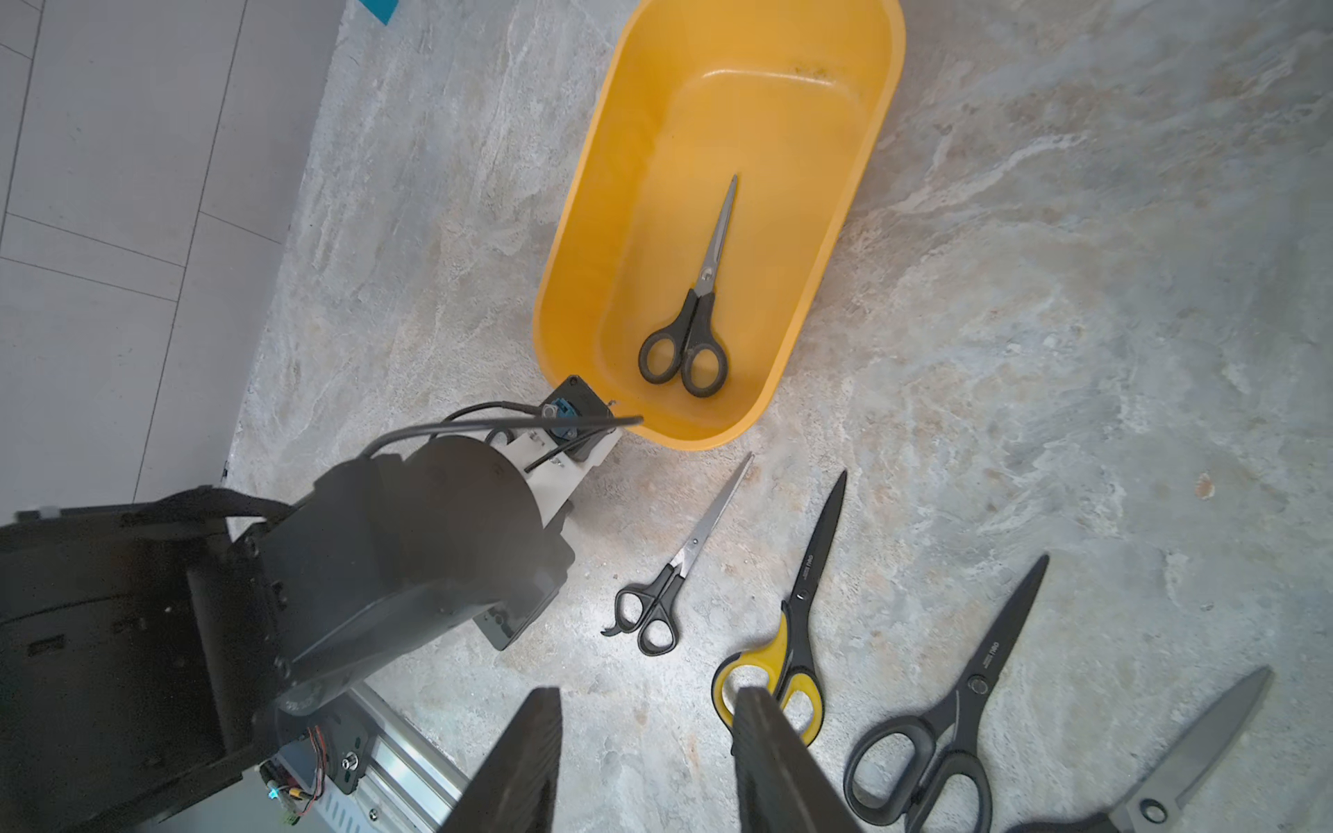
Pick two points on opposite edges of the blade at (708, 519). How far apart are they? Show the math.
Real size ≈ 8.9 cm
Edges: (681, 566), (748, 453)
Apparent size = √((748 - 681)² + (566 - 453)²) = 131 px
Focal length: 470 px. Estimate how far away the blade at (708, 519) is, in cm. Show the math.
Depth = focal length · real size / apparent size = 470 · 8.9 / 131 = 31.9 cm
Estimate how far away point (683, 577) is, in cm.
33.4
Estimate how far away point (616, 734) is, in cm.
35.4
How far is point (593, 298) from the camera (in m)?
0.352
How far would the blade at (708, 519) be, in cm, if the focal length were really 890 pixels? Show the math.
Depth = focal length · real size / apparent size = 890 · 8.9 / 131 = 60.5 cm
